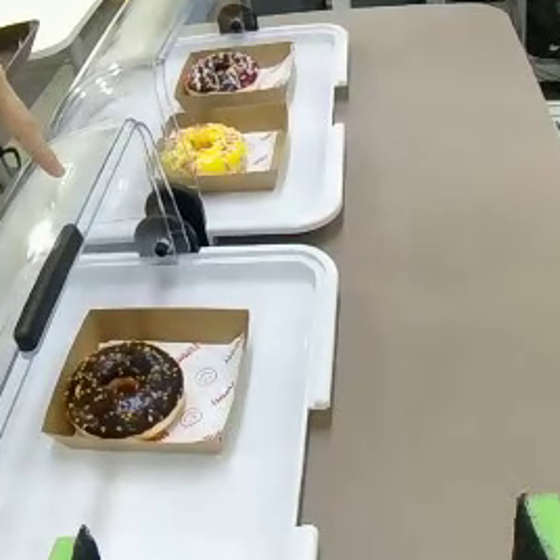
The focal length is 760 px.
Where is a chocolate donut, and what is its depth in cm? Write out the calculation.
Pixel: (126, 393)
Edge pixels: (67, 389), (182, 389)
Size in the image = 182 − 67 = 115 px
Actual size ≈ 9.0 cm
Distance from the camera = focal length × actual size ÷ size in the image = 760 × 9.0 ÷ 115 = 59.5 cm
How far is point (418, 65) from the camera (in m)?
0.93
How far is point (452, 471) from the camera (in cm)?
50.8
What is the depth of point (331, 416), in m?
0.56
